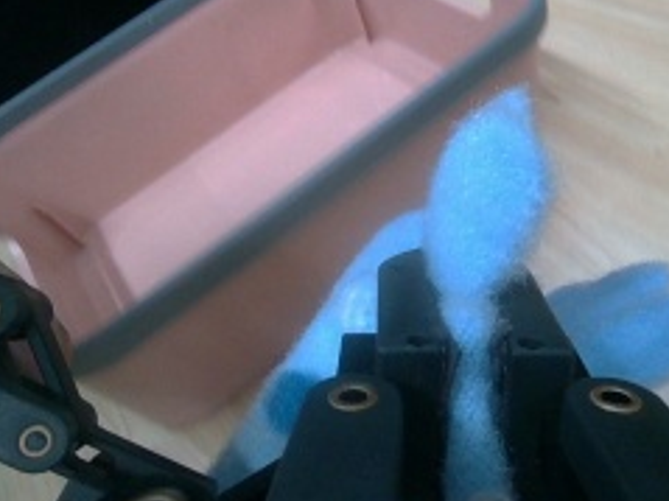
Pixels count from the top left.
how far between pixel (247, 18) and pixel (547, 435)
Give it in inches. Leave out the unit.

14

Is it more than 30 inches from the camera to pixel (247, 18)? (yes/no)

no

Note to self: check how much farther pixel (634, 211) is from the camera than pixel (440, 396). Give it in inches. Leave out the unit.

8

